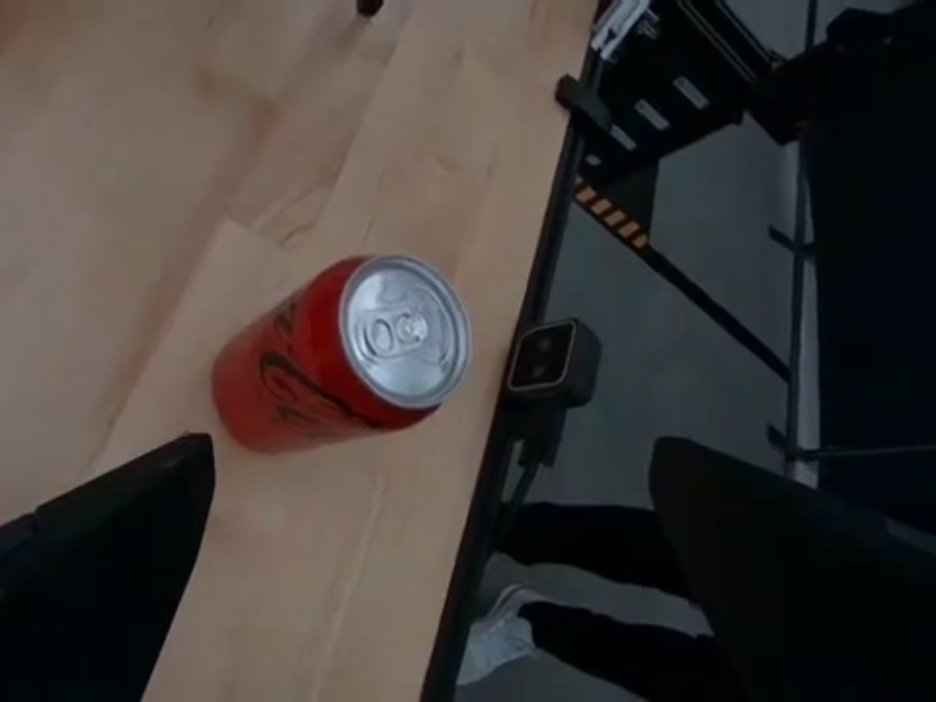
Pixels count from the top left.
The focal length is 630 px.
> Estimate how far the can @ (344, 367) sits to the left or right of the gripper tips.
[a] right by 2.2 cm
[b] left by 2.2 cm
b
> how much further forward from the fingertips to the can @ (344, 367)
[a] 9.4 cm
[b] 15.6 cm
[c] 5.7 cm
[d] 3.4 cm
a
